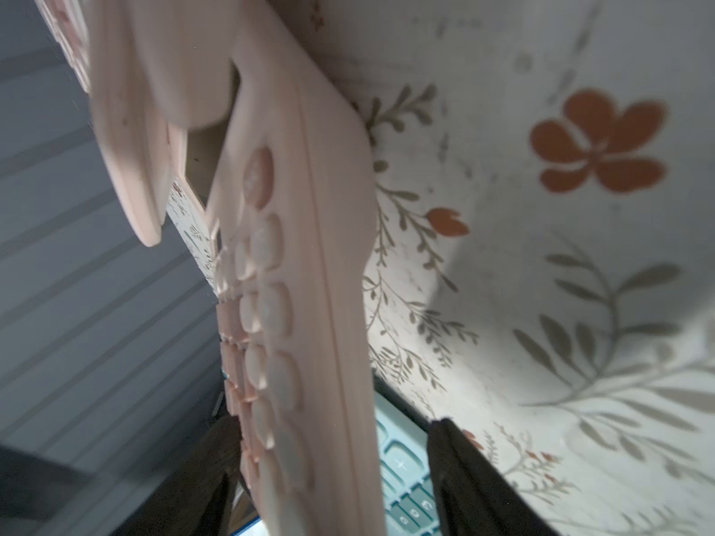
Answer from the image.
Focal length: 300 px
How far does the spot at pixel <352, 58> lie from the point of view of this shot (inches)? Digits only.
2.7
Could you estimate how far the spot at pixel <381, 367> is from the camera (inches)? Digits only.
6.3
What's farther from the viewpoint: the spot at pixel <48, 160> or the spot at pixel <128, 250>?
spot at pixel <128, 250>
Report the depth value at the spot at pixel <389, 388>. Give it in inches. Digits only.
6.7
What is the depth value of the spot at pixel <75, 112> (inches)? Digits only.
9.3
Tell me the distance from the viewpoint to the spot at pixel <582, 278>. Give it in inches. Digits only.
2.6
